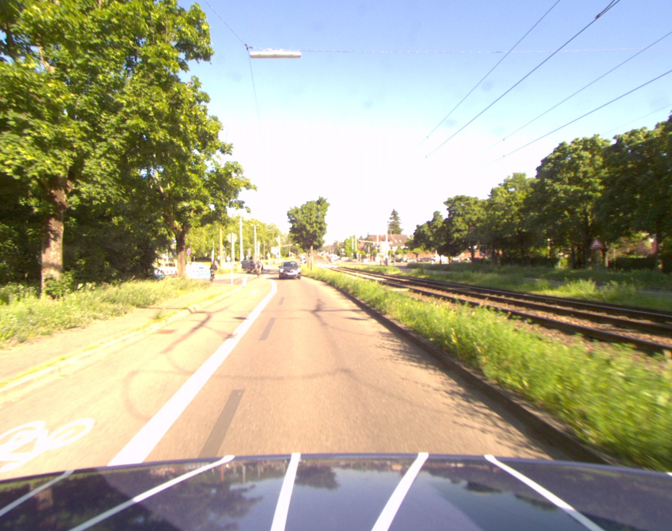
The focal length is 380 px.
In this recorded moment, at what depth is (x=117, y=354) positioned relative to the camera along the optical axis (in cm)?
680

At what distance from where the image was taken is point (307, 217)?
43.4 meters

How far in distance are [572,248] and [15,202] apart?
6343 cm

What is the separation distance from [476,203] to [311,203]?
3071cm

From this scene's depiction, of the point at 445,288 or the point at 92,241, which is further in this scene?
the point at 445,288

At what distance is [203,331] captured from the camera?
9.08 m

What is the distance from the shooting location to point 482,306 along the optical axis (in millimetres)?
14759

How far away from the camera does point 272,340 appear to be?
7.88 metres

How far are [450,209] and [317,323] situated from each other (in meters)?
59.8

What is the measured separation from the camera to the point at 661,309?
1163cm

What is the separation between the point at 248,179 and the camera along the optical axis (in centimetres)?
2242

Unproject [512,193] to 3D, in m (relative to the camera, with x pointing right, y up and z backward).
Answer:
(20.48, 8.59, -47.31)

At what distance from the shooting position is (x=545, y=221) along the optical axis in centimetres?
3806

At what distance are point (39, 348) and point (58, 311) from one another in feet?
8.51

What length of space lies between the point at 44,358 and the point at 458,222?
198 feet

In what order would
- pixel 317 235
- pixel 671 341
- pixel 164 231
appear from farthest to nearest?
pixel 317 235, pixel 164 231, pixel 671 341

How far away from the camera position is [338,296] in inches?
682

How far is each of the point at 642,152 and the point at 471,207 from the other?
33.6m

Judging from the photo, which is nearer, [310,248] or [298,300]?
[298,300]

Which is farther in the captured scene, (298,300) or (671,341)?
(298,300)

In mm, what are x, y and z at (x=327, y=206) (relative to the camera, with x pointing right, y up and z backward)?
(-1359, 7029, -44861)

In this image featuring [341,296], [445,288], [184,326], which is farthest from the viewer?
[445,288]

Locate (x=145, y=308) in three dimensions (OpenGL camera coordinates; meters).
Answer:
(-6.27, -1.39, -11.67)
